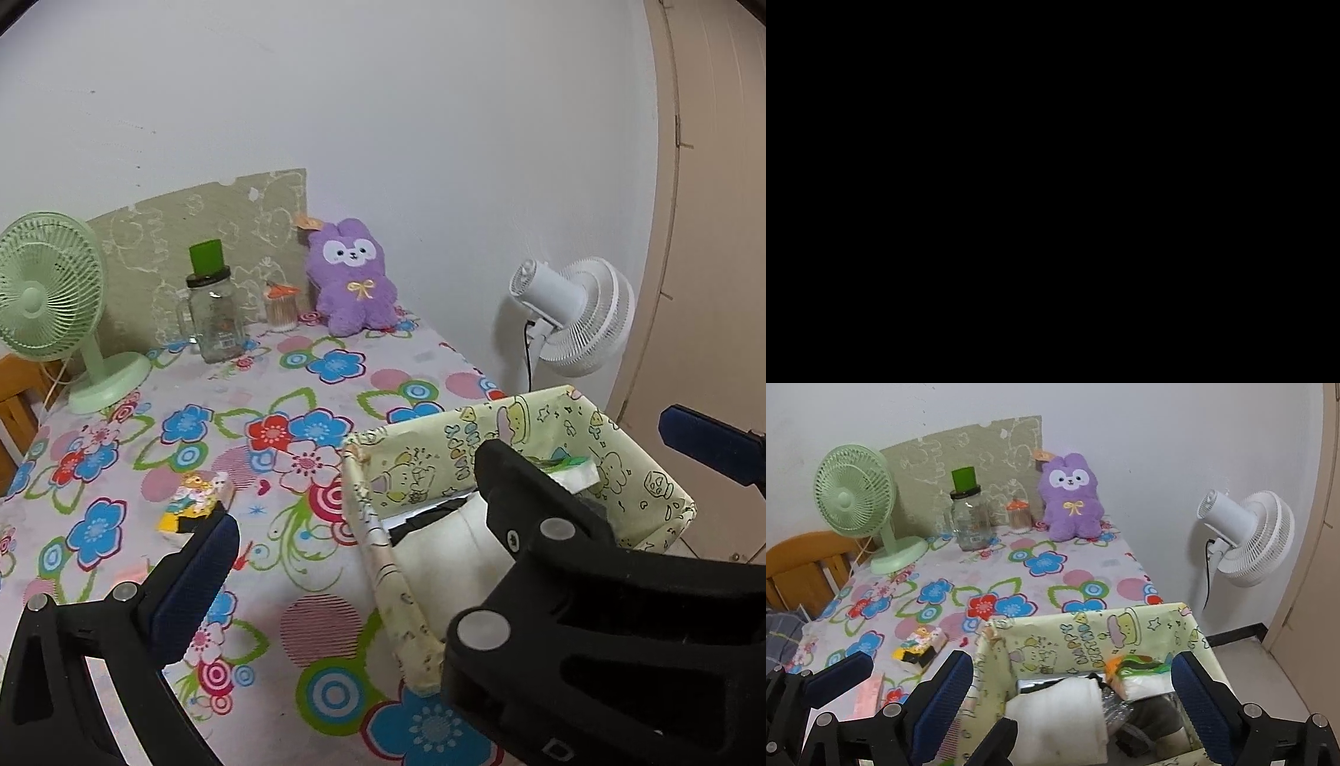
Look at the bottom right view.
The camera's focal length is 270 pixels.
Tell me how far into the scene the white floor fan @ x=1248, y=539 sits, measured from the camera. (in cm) That's 58.7 cm.
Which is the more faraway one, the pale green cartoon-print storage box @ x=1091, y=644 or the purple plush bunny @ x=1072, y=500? The purple plush bunny, it's more distant.
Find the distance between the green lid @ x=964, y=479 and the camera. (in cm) The green lid @ x=964, y=479 sits about 51.1 cm away.
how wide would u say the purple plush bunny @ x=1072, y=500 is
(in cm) Somewhere near 12.4 cm.
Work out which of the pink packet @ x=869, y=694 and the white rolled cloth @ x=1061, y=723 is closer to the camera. The white rolled cloth.
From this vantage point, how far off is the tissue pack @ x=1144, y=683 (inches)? Close to 7.9 in.
